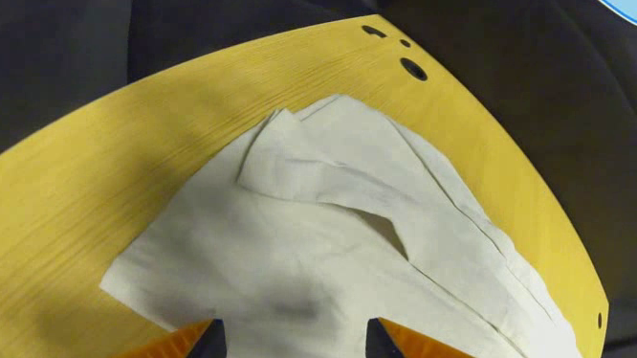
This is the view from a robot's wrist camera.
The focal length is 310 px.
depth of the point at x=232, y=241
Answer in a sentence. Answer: In this image, the depth of the point at x=232, y=241 is roughly 0.169 meters.
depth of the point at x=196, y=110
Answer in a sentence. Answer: In this image, the depth of the point at x=196, y=110 is roughly 0.212 meters.
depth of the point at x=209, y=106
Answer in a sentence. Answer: In this image, the depth of the point at x=209, y=106 is roughly 0.219 meters.
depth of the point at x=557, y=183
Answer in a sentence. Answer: In this image, the depth of the point at x=557, y=183 is roughly 0.477 meters.
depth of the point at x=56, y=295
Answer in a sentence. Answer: In this image, the depth of the point at x=56, y=295 is roughly 0.107 meters.
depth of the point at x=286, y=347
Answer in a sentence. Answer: In this image, the depth of the point at x=286, y=347 is roughly 0.149 meters.
